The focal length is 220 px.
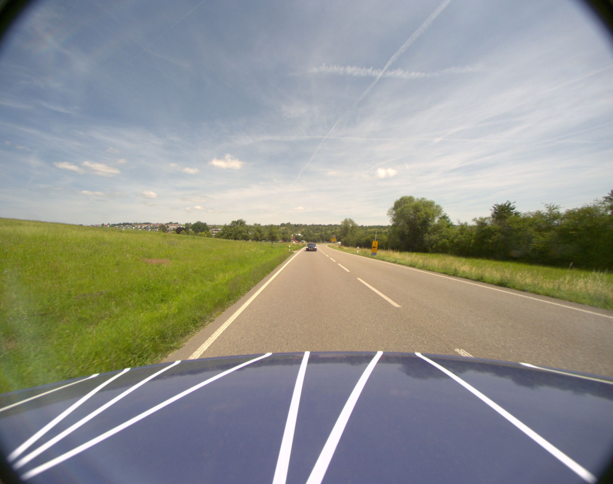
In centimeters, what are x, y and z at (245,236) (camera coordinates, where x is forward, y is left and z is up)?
(5904, 1708, 221)

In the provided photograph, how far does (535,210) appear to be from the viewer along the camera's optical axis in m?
29.9

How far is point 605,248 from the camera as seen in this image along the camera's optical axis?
2087 cm

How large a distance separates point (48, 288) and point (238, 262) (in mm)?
10057

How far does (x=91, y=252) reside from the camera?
9742mm

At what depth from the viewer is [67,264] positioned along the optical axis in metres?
7.18

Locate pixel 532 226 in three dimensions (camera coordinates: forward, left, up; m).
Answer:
(29.32, -30.57, 2.49)

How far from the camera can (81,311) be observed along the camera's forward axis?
4.93m

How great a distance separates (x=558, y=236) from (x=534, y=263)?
4073 mm

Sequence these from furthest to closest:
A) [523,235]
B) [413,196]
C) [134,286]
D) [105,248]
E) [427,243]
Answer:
[413,196] > [427,243] > [523,235] > [105,248] > [134,286]

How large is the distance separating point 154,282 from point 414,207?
54.2 meters

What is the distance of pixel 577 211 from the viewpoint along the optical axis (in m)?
24.0

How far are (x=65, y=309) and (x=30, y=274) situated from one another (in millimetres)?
3243

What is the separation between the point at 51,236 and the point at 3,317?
14602 mm

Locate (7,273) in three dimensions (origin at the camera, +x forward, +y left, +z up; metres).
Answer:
(6.29, 8.76, -0.84)

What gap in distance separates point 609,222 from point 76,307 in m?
38.1

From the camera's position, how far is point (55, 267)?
6.92 m

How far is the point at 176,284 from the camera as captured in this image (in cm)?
788

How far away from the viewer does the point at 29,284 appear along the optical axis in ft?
18.3

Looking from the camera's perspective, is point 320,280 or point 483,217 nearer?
point 320,280

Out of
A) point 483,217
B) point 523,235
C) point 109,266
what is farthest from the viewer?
point 483,217

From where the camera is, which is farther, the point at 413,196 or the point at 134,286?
the point at 413,196
